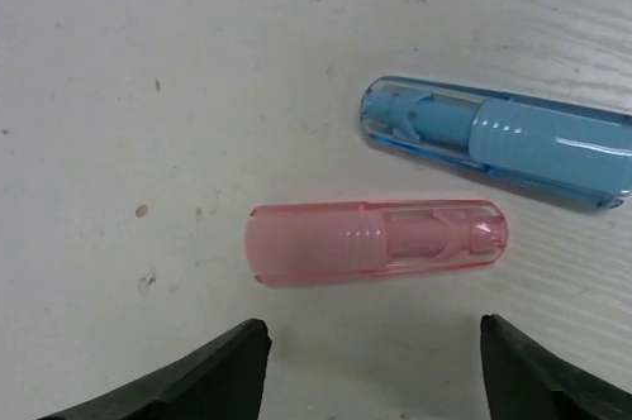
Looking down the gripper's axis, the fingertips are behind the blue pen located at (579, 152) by 3.4 centimeters.
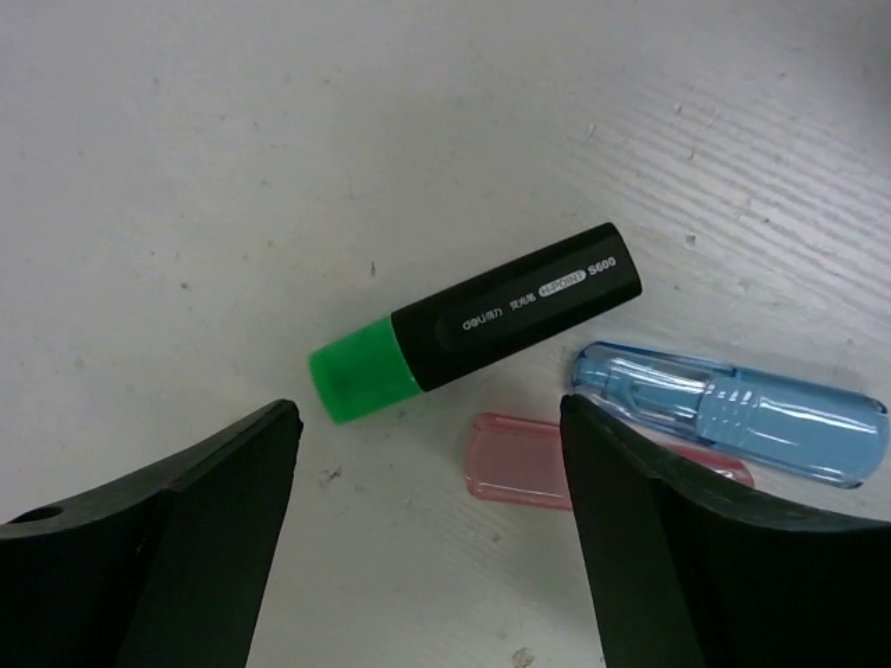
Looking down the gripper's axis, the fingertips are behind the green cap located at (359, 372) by 2.1 centimeters.
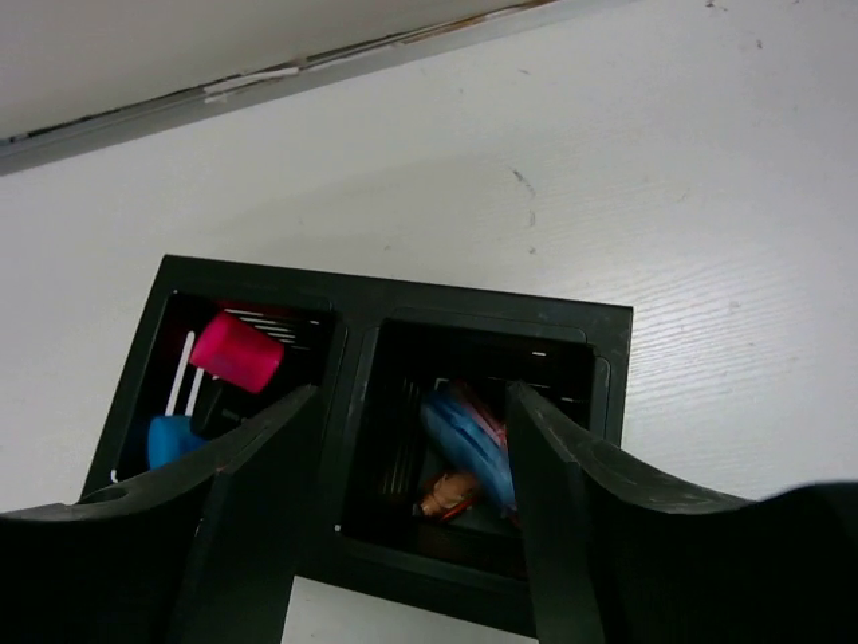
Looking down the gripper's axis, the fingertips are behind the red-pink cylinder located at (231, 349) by 5.3 centimeters.
